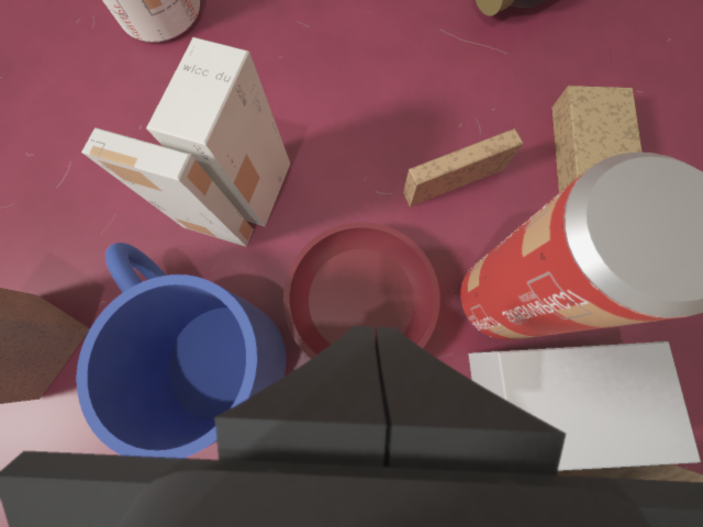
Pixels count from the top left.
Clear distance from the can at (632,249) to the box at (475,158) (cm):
5.3
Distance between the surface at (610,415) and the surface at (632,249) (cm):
10.5
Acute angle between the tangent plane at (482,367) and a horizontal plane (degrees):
90
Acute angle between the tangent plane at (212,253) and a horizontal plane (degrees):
0
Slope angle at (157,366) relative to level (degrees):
88
